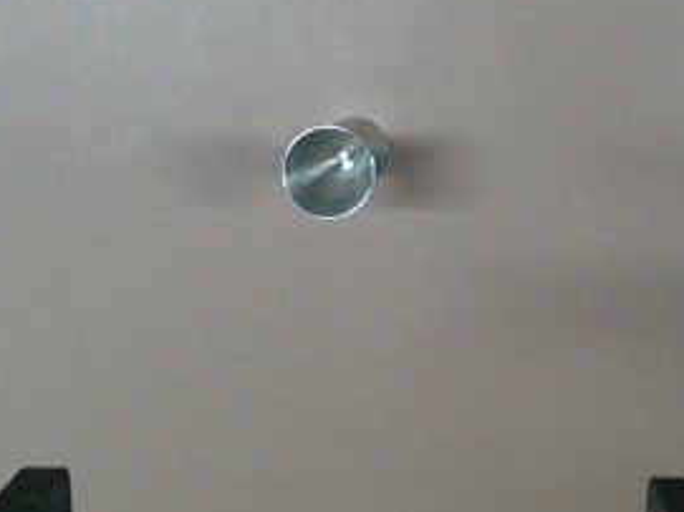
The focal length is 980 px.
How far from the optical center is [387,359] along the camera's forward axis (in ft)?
2.088

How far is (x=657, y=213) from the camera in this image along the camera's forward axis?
59.6 centimetres

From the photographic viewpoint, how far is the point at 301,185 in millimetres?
511

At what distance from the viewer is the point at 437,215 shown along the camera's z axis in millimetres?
614

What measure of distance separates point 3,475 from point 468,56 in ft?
1.356

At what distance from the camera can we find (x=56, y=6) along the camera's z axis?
617mm

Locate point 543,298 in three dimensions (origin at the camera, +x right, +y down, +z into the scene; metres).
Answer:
(0.128, 0.026, 0.616)

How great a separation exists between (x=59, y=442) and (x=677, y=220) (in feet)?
1.400

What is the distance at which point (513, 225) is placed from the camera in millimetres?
609

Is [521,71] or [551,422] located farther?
[551,422]

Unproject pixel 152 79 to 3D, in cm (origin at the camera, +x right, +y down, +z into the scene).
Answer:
(-11.8, -11.2, 61.8)

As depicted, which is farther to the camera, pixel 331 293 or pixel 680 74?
pixel 331 293

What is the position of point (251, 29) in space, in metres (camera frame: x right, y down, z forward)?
(-0.056, -0.142, 0.604)

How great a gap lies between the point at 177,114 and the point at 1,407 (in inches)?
9.05

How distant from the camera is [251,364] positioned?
2.127 feet

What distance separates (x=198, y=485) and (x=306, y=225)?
18.9 centimetres

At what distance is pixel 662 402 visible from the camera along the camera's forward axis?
620 millimetres

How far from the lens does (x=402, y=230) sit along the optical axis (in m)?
0.618

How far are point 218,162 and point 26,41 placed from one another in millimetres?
143

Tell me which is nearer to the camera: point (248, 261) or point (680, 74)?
point (680, 74)
